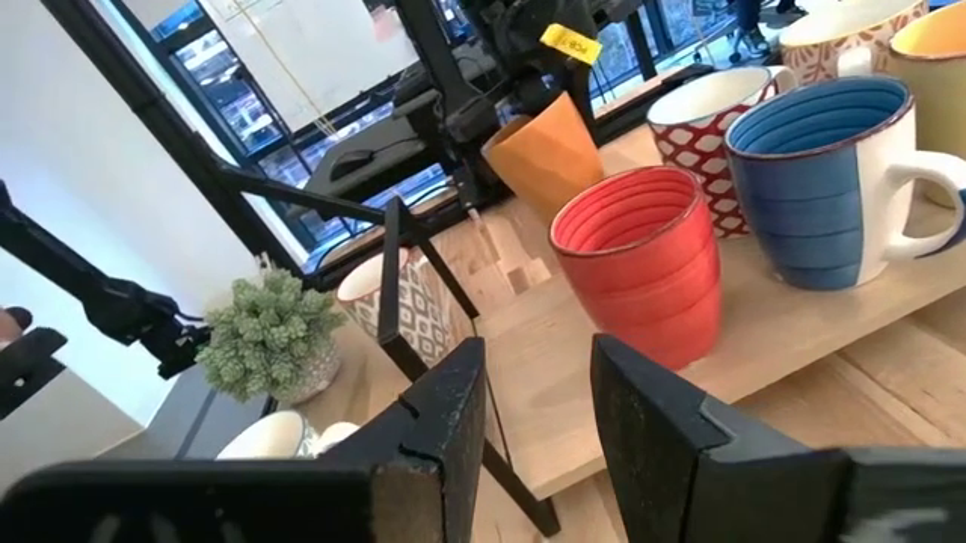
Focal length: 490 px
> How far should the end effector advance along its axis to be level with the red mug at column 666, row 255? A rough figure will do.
Around 0.14 m forward.
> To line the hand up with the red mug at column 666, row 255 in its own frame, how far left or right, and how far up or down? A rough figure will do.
You'd move 0.08 m right and 0.02 m down.
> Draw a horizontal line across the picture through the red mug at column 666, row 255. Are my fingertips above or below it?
In the picture, the fingertips are below the red mug at column 666, row 255.
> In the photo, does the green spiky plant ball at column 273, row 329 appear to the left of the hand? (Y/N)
Y.
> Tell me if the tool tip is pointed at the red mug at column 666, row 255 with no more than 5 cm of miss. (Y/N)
N.
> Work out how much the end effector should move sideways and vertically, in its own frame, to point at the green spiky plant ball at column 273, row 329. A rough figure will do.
Go 0.23 m left and 0.17 m down.
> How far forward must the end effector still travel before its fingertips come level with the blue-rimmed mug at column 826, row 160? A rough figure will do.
Around 0.14 m forward.
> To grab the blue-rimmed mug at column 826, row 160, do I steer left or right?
Right, no doubt.
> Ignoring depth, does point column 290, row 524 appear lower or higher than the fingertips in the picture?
In the picture, point column 290, row 524 appears lower than the fingertips.
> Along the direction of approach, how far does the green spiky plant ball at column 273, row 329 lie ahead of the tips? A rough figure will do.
The green spiky plant ball at column 273, row 329: 0.34 m.
